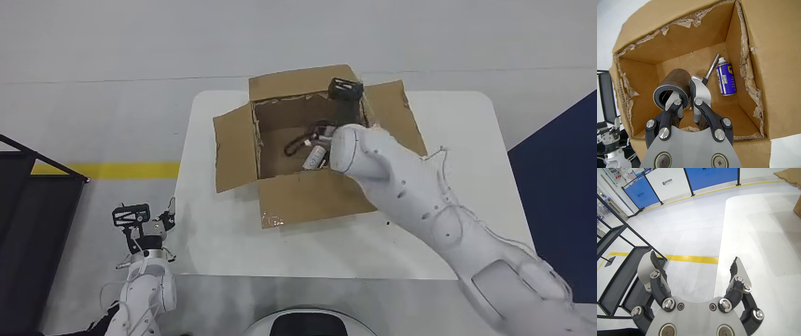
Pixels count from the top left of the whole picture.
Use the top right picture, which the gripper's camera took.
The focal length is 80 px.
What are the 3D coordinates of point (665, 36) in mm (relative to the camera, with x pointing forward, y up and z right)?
(166, 100, -62)

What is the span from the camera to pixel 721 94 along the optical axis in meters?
0.264

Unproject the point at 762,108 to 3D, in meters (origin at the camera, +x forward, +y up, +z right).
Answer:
(0.110, -0.042, 0.106)

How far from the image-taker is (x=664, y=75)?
32.2 centimetres

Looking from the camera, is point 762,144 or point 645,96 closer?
point 762,144

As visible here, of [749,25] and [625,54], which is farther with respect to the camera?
[625,54]

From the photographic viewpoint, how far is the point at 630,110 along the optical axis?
7.91 inches

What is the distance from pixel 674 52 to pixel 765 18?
0.769ft

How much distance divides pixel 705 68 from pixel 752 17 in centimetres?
18.8

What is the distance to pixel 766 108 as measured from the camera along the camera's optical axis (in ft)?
0.344

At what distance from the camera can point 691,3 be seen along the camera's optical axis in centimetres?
12.8

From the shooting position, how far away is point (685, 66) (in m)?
0.297

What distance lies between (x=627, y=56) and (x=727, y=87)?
282 mm

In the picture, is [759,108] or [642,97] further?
[642,97]

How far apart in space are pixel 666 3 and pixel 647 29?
0.067 metres

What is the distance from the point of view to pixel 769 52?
9.8cm

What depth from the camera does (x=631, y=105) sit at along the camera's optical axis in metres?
0.204

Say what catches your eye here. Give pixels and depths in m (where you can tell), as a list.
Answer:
- metal rod [712, 66]: 0.251 m
- blue spray can [726, 78]: 0.196 m
- box floor [740, 120]: 0.164 m
- dark metal cylinder [673, 88]
